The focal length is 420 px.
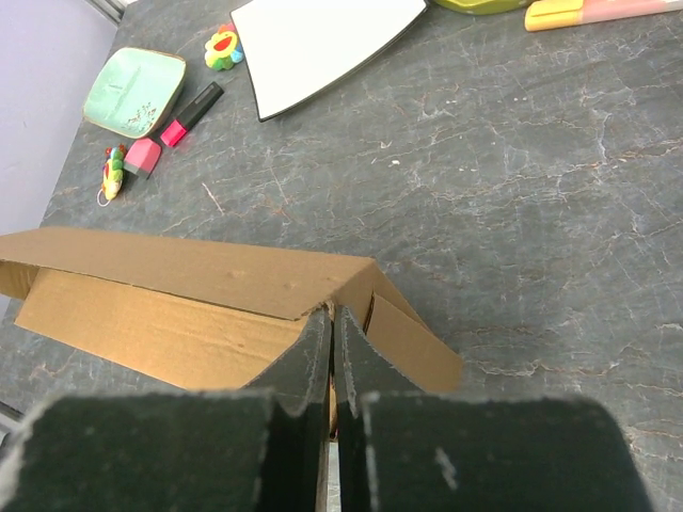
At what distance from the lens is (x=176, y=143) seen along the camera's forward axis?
564mm

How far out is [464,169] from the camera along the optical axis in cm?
36.4

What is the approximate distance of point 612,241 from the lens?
295mm

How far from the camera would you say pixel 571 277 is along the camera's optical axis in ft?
0.986

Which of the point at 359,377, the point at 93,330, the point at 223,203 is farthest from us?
the point at 223,203

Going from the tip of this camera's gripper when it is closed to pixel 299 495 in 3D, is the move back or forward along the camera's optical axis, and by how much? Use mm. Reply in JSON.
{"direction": "back", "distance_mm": 93}

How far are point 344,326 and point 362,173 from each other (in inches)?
12.20

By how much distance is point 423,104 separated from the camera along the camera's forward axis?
0.404 m

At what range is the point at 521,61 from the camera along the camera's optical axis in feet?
1.213

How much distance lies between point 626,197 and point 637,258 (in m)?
0.046

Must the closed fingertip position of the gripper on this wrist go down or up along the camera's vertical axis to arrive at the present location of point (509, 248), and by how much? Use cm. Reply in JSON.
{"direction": "up", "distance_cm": 2.8}

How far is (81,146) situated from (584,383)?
2.520 ft

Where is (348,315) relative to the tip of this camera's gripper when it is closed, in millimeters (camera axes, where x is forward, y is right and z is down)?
(-16, 5, -2)

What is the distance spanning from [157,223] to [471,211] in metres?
0.390

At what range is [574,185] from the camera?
31.8 cm

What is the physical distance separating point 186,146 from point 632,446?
556mm

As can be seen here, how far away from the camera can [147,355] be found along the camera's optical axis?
0.728 feet

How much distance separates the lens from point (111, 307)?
0.249m

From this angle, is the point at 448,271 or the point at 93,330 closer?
the point at 93,330

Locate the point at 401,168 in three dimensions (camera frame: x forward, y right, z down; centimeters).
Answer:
(39.3, 5.9, -8.4)

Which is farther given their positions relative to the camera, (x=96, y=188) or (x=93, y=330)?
(x=96, y=188)

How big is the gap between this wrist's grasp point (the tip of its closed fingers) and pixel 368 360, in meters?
0.055

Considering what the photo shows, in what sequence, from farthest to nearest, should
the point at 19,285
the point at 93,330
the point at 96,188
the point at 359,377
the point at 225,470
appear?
the point at 96,188, the point at 19,285, the point at 93,330, the point at 359,377, the point at 225,470

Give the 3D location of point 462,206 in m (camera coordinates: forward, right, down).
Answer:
(0.355, 0.105, -0.043)

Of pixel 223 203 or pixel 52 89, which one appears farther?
pixel 52 89

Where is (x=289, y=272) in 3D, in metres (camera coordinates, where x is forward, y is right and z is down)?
(0.175, -0.021, 0.006)

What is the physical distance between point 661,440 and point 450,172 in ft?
0.791
